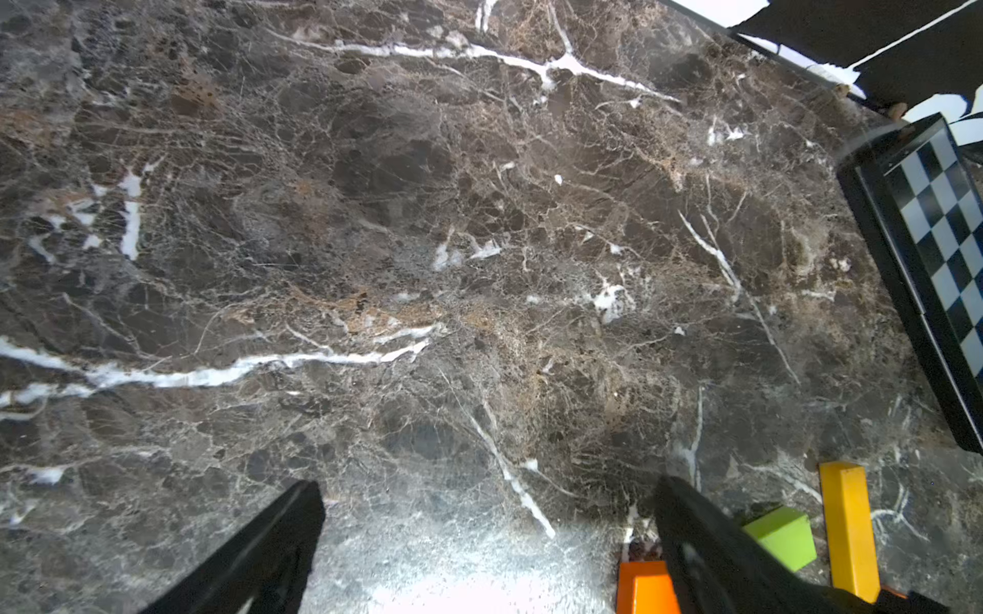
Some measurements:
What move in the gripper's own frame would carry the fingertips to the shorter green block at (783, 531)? Using the gripper's own axes, the move from the fingertips to the shorter green block at (783, 531) is 209 millimetres to the right, 155 millimetres down and 82 millimetres forward.
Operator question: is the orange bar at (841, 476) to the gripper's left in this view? No
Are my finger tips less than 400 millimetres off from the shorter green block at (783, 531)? Yes
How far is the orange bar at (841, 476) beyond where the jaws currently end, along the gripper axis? The forward offset of the orange bar at (841, 476) from the gripper's fingertips along the gripper's axis is 115 millimetres.
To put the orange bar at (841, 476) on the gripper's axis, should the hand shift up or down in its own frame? For pointing at the orange bar at (841, 476), the required vertical shift in the gripper's own frame is down.
